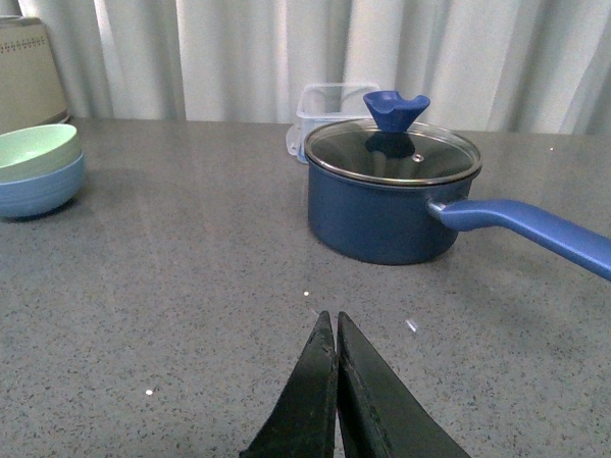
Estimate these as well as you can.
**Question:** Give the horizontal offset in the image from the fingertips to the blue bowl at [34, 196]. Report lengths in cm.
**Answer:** 27.7 to the left

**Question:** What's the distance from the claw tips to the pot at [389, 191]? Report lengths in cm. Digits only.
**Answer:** 25.7

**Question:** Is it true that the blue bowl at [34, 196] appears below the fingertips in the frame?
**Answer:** no

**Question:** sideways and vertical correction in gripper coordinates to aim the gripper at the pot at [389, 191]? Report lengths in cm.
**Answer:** 7.5 to the right, then 7.1 down

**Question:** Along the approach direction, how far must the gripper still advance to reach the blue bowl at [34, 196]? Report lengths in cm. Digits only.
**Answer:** 30.8

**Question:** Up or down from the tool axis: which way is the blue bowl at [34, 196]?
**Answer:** down

